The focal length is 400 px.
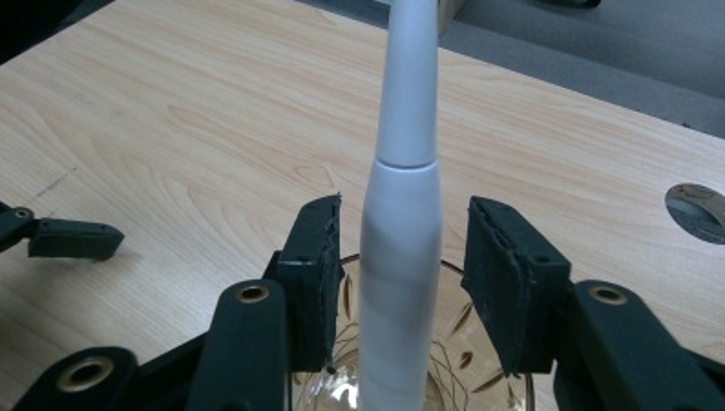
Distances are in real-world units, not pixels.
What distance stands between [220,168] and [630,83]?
4.520 feet

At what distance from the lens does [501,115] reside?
1.033ft

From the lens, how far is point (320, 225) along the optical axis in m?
0.088

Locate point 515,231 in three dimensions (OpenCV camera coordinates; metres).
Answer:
(0.033, 0.005, 0.084)

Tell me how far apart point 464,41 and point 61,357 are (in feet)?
4.534

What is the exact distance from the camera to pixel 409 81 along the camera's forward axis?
8.2 cm

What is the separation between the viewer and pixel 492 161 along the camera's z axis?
0.946 ft

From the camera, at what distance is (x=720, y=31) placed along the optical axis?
1.381 m

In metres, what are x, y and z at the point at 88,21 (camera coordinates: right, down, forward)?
(-0.263, -0.177, 0.382)

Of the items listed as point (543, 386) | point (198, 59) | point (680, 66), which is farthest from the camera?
point (680, 66)

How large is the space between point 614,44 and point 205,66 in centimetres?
146.6

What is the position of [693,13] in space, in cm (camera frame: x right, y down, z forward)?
(123.5, -71.7, 144.3)

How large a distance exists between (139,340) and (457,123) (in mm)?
256

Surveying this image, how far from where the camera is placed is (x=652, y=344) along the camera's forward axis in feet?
0.184

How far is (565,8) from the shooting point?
1448mm

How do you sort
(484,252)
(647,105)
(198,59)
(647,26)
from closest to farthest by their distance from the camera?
(484,252), (198,59), (647,105), (647,26)

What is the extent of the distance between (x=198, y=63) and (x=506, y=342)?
35.3 cm

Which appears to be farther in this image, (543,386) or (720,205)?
(720,205)

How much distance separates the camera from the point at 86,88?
1.075 feet

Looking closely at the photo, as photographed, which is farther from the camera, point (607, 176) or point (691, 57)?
point (691, 57)

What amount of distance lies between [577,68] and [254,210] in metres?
1.329

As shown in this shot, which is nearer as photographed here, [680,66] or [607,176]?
[607,176]

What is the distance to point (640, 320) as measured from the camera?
0.061 metres
